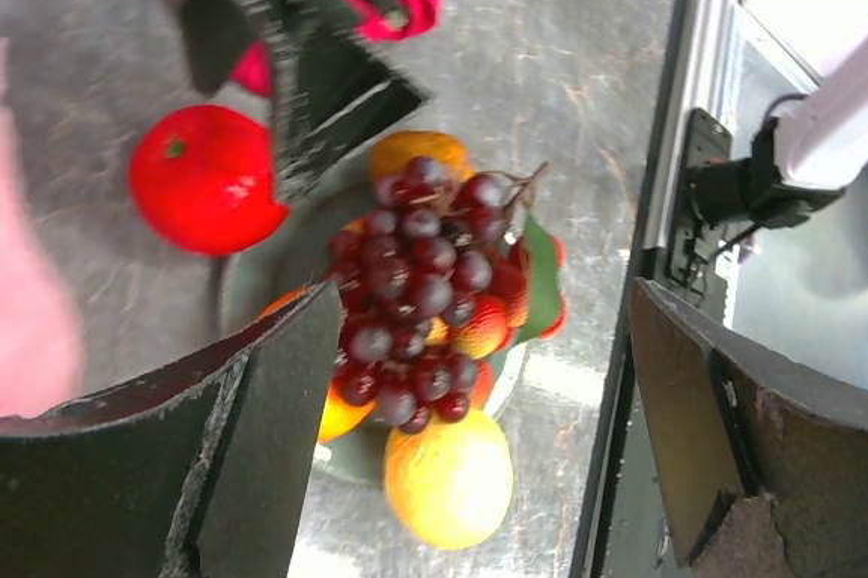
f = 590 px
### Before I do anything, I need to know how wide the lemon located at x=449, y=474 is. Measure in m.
0.073 m

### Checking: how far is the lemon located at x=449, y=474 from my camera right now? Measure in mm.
314 mm

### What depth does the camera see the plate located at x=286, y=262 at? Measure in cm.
35.4 cm

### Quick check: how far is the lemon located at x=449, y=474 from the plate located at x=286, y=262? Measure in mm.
155 mm

